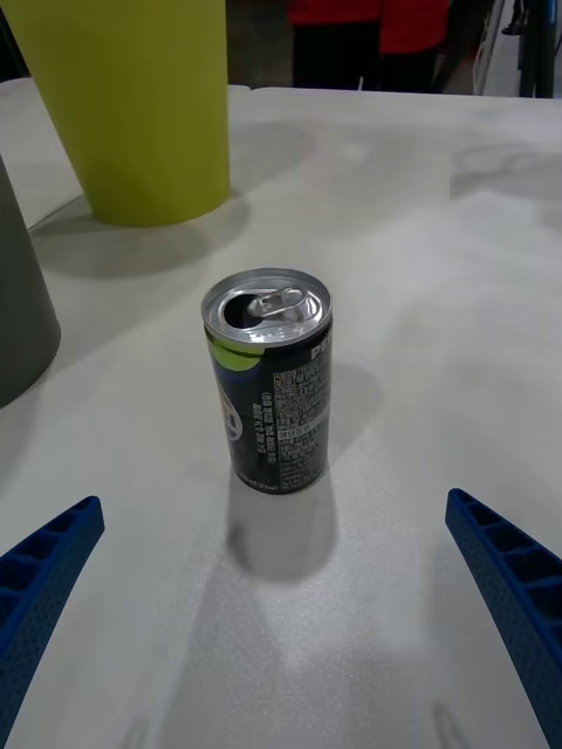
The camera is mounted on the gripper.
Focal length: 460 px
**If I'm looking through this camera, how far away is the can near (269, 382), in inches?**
7.1 inches

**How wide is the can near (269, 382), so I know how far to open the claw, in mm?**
49 millimetres

